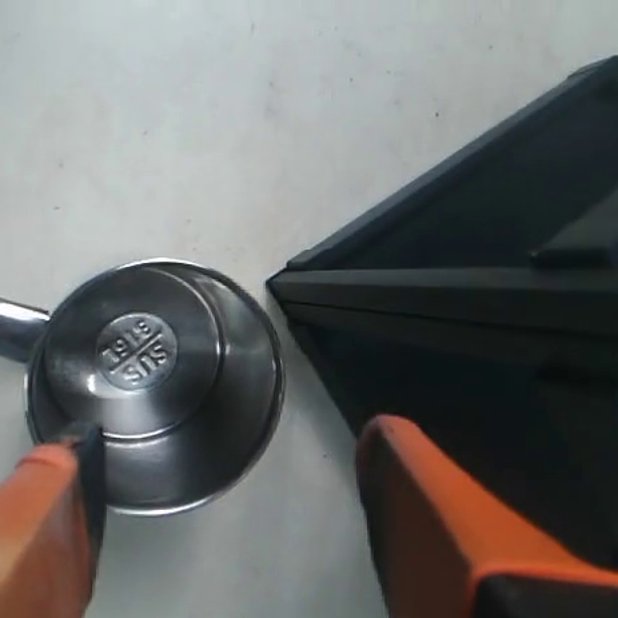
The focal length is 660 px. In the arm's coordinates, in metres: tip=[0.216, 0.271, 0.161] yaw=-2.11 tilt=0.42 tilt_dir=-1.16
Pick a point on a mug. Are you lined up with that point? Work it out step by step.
Mug: pixel (155, 381)
Where the gripper would land: (140, 358)
Error right in the image ≈ 0.006 m
Error up in the image ≈ -0.010 m
Image right, in the arm's axes = (cos(yaw), sin(yaw)) = (cos(-2.11), sin(-2.11)) = (-0.513, -0.858)
Image up, in the arm's axes = (-sin(yaw), cos(yaw)) = (0.858, -0.513)
Move = error right × image right + error up × image up = 0.006 × (-0.513, -0.858) + (-0.010) × (0.858, -0.513) = (-0.012, 0.000) m
New position = tip + move = (0.216, 0.271) + (-0.012, 0.000) = (0.204, 0.271) m
Distance to move = √((-0.012)² + 0.000²) = 0.012 m
Lined up (within 0.02 m)? 0.012 < 0.02, so yes
